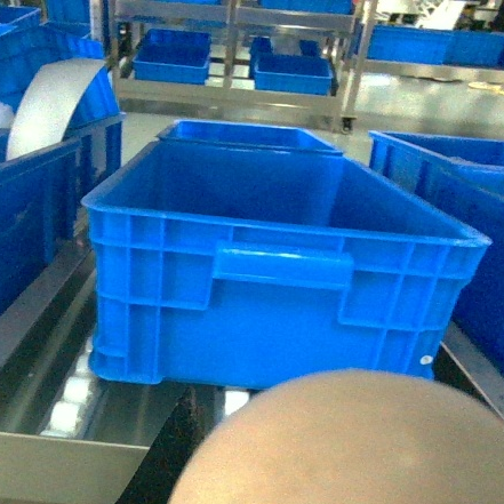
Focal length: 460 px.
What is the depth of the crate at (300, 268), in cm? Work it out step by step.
True size: about 29.0 cm
Edges: (98, 259), (470, 277)
Apparent size = sqrt((470 - 98)^2 + (277 - 259)^2) = 372 px
Depth = focal length * true size / apparent size = 460 * 29.0 / 372 = 35.9 cm
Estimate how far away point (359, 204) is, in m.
0.63
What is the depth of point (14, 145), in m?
0.67
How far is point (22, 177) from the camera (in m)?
0.50
